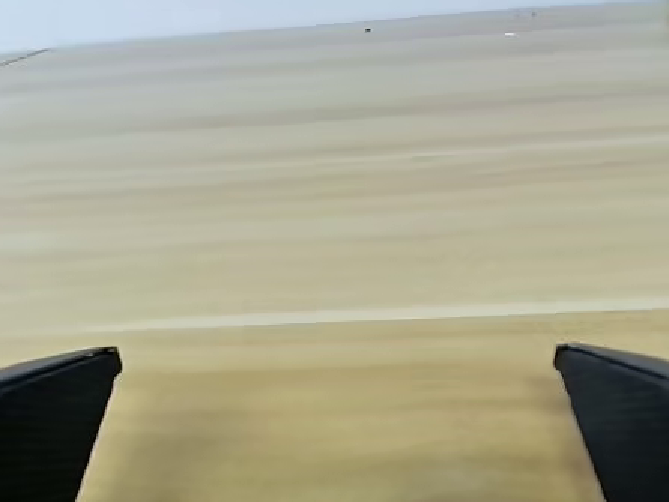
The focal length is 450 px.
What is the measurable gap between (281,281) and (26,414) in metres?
0.10

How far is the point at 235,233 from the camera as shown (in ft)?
0.63

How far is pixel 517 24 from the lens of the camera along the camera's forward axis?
513mm

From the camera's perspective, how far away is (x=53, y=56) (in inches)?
22.52

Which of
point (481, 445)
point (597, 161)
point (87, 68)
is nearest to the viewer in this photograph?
point (481, 445)

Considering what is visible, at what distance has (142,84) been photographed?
421 mm

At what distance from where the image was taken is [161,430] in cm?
11.1

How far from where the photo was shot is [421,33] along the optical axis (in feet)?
1.67

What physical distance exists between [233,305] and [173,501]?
6.7cm

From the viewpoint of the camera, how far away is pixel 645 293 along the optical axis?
0.14 m

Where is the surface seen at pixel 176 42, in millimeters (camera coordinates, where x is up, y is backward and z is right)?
(247, -575, -190)

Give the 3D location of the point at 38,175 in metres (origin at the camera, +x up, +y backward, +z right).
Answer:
(0.042, -0.262, -0.168)

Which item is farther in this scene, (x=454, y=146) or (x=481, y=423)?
(x=454, y=146)

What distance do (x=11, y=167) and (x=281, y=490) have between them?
0.27 meters

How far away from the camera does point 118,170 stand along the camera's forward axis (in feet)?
0.85

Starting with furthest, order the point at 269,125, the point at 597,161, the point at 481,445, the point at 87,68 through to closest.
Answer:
the point at 87,68, the point at 269,125, the point at 597,161, the point at 481,445

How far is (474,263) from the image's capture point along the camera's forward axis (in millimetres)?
163

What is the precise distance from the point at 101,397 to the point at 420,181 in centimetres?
17.2

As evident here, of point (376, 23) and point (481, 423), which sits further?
point (376, 23)

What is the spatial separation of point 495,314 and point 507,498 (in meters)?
0.06

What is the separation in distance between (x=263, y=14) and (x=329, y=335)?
54.1 centimetres

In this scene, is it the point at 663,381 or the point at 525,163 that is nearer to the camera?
the point at 663,381

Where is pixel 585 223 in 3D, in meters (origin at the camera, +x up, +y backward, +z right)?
(0.010, -0.180, 0.097)
